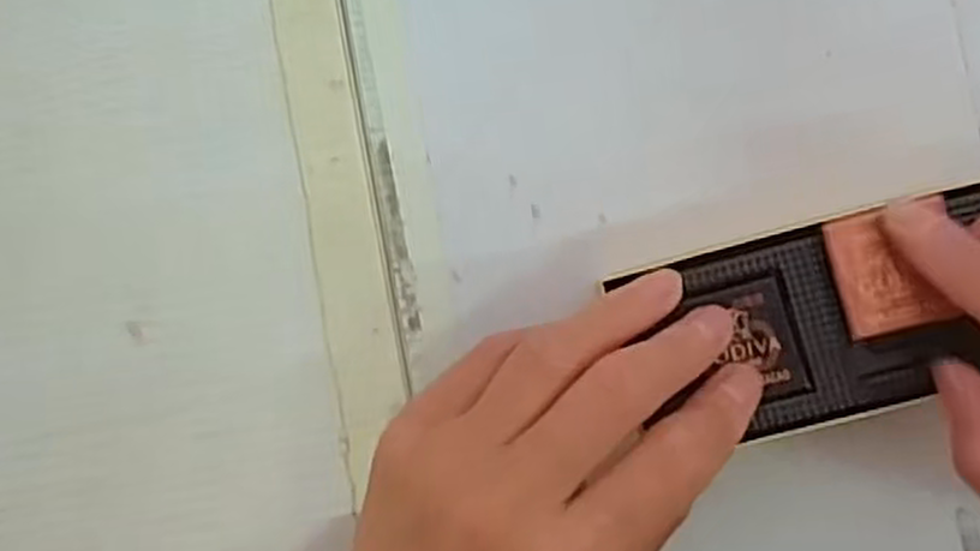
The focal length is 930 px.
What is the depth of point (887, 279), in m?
0.25
